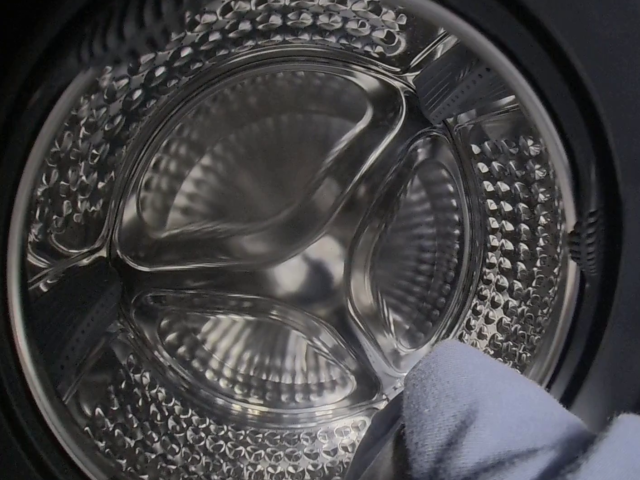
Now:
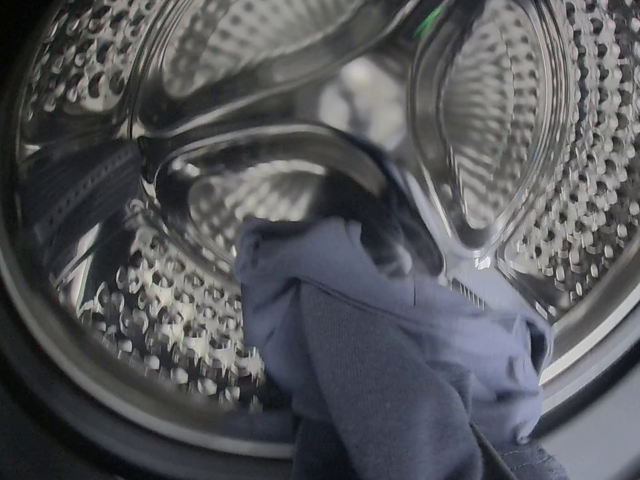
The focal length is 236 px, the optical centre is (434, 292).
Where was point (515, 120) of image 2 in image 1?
[438, 265]
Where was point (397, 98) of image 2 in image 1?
[340, 261]
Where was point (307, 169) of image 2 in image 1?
[266, 321]
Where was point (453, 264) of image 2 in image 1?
[389, 383]
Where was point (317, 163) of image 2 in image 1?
[273, 310]
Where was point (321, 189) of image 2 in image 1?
[277, 329]
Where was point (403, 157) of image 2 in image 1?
[343, 308]
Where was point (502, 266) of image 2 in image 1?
hidden
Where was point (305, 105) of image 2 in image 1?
[264, 266]
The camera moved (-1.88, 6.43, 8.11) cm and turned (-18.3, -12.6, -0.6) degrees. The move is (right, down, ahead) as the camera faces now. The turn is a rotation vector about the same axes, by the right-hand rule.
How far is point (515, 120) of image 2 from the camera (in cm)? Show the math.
Match in image 1: (438, 265)
Lens distortion: too large to triangulate
Depth ~ 25.1 cm
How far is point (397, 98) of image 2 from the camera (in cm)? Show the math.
Match in image 1: (340, 261)
Lens distortion: too large to triangulate
Depth ~ 18.4 cm
